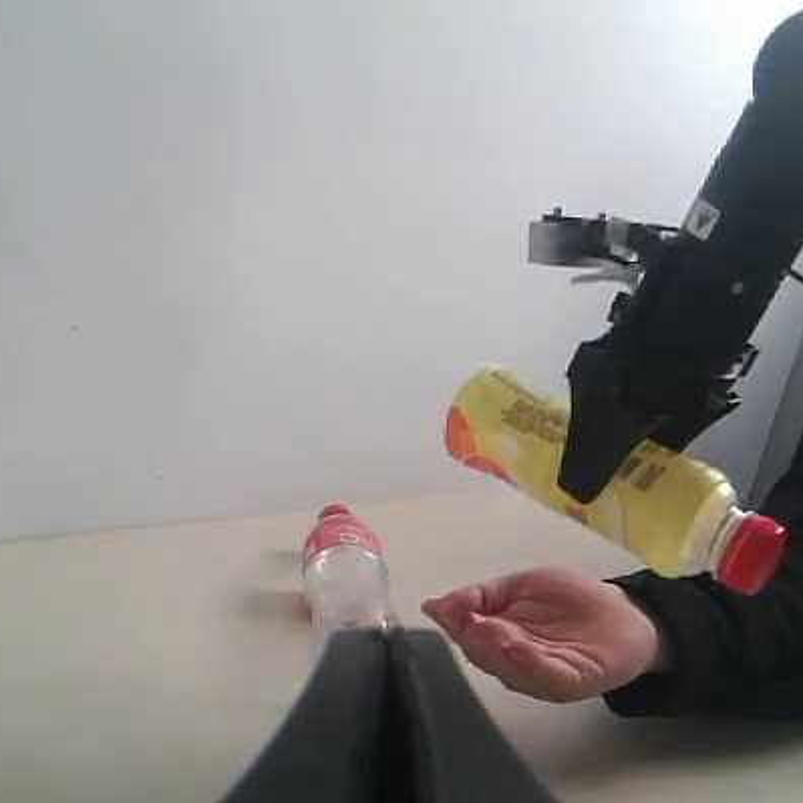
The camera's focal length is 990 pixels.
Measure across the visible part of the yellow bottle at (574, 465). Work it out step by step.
True size ≈ 17.8 cm
Endpoints: (454, 405), (776, 566)
Size in pixels = √((776 - 454)² + (566 - 405)²) = 360 px
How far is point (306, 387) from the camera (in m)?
0.90
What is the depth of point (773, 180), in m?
0.38
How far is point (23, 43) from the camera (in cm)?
66.1
